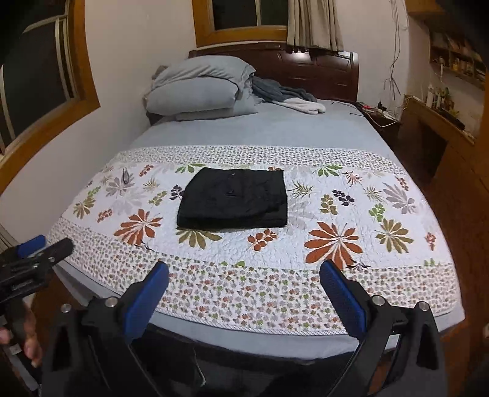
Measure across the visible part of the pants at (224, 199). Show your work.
Actual span ≈ 34.5 cm
Edges: (182, 198), (287, 201)
Apparent span = √((287 − 182)² + (201 − 198)²) = 105 px
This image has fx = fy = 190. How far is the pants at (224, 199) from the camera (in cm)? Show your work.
Depth = focal length × actual span ÷ apparent span = 190 × 34.5 ÷ 105 = 62.4 cm
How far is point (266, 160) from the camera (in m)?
0.792
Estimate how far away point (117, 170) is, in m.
0.860
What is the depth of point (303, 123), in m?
1.073
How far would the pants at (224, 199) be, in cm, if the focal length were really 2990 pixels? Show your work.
Depth = focal length × actual span ÷ apparent span = 2990 × 34.5 ÷ 105 = 982.4 cm
